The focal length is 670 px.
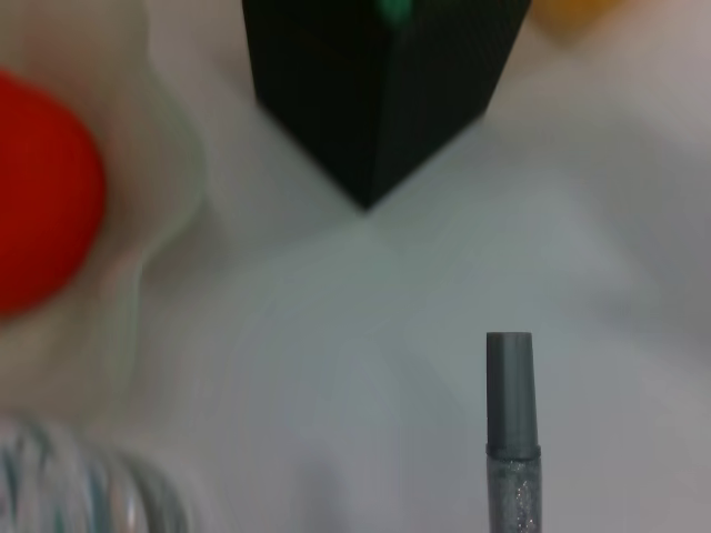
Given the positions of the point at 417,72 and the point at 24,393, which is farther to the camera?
the point at 24,393

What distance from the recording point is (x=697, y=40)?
30.9 cm

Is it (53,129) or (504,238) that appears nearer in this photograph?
(53,129)

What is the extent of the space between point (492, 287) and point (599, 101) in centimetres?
10.0

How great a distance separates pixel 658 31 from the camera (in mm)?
310

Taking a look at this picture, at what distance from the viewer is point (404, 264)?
26.7 cm

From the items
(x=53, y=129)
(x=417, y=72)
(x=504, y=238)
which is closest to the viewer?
(x=417, y=72)

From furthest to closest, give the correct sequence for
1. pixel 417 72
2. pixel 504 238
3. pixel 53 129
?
1. pixel 504 238
2. pixel 53 129
3. pixel 417 72

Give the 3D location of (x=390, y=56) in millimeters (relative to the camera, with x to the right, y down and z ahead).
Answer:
(12, -58, 184)

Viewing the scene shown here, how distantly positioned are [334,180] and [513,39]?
0.085m

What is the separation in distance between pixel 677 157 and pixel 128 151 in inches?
8.74

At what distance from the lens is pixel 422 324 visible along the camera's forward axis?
0.259 meters

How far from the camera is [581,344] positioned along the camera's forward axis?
0.851 feet

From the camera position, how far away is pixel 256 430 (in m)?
0.244

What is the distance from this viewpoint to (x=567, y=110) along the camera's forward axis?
29.4cm

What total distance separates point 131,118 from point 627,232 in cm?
19.6

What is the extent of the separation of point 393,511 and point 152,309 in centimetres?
11.5

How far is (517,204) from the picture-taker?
27.8 centimetres

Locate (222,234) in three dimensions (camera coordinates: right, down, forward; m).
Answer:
(-0.049, -0.014, 0.268)

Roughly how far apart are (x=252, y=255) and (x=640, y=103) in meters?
0.180

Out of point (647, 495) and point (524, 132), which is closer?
point (647, 495)

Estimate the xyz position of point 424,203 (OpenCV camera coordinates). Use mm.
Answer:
(32, -27, 276)

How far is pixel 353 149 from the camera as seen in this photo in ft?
0.794
